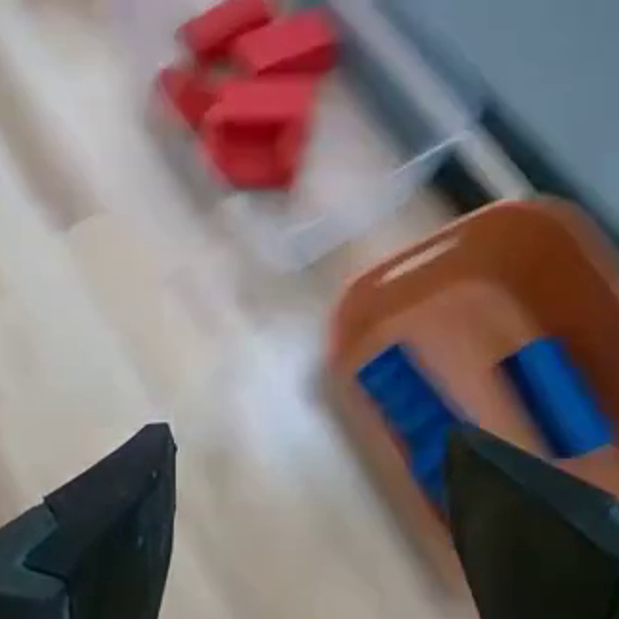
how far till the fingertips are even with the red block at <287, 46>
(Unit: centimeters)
34 cm.
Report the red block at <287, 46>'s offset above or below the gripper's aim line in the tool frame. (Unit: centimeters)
Up by 10 cm.
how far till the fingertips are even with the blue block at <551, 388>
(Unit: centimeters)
21 cm.
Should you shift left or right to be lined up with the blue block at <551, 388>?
Right.
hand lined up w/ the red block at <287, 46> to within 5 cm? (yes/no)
No.
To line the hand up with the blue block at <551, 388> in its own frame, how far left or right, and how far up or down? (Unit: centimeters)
Right by 16 cm, down by 8 cm.
